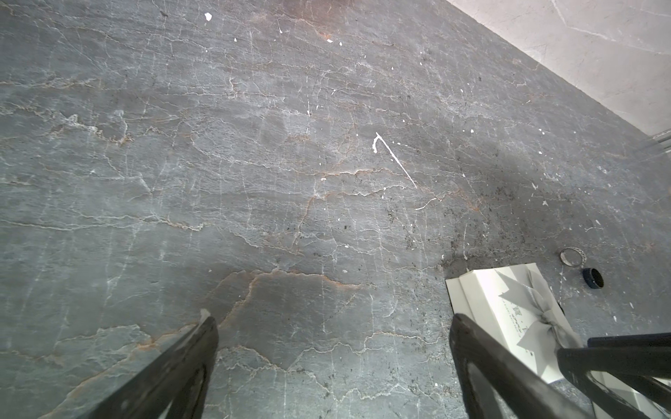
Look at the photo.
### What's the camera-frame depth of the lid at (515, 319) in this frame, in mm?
Maybe 176 mm.

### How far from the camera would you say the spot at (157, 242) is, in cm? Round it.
Roughly 15 cm from the viewpoint.

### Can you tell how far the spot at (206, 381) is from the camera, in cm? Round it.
Estimated at 9 cm.

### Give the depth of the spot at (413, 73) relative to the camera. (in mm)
About 318 mm from the camera.

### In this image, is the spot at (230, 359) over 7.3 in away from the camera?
No

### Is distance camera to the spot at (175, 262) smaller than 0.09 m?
No

